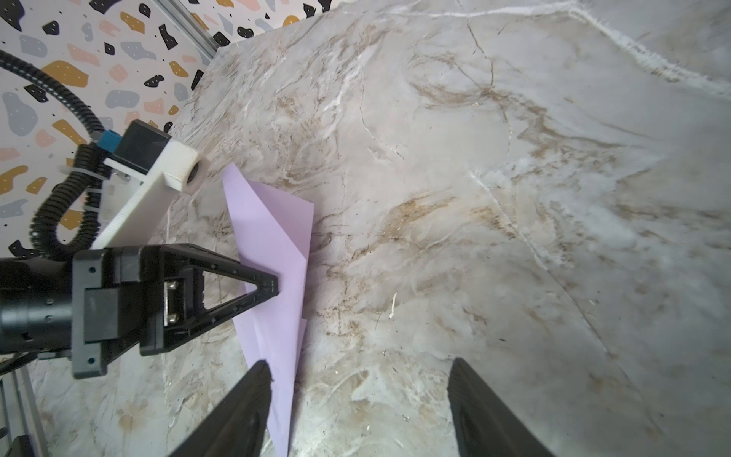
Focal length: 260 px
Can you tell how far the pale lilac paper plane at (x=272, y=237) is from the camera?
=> 8.4 inches.
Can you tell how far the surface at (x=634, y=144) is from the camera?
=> 6.6 inches.
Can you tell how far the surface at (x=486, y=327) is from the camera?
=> 6.5 inches.
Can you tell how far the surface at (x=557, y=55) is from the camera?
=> 8.5 inches.
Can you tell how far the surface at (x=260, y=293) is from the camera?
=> 8.0 inches.
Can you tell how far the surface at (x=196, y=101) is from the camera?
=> 22.1 inches.
